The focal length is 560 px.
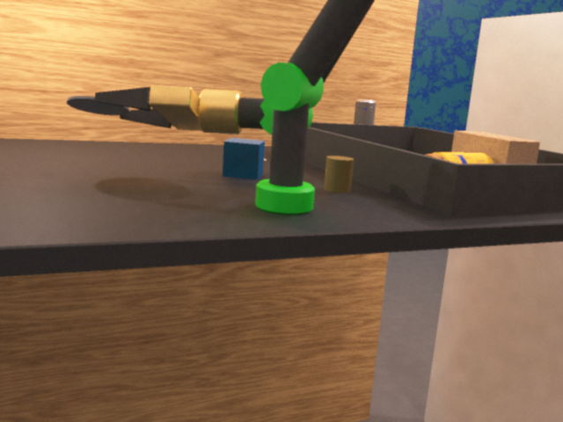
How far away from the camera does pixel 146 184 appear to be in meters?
0.860

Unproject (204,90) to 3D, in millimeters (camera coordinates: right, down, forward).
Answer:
(-114, -179, 842)

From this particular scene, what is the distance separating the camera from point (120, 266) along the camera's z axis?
0.580m

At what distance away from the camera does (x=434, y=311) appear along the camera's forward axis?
282.3 cm

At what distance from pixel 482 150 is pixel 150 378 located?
1.083 m

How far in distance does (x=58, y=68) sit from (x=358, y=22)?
2.819 ft

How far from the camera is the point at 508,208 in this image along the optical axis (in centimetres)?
84.2

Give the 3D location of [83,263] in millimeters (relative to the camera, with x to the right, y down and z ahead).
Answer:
(-196, 52, 566)

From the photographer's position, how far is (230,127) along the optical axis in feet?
2.748

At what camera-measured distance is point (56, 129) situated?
1.320 metres

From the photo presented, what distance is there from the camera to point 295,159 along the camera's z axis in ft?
2.387

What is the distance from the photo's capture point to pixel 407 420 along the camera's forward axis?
1886mm

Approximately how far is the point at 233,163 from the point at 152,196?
0.210 m

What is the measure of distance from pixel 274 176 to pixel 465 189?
28.2cm

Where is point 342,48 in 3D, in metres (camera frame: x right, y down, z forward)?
(0.080, -0.213, 0.728)

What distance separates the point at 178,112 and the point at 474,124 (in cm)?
108.5

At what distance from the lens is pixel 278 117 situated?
719 millimetres

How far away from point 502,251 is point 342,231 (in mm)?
1021
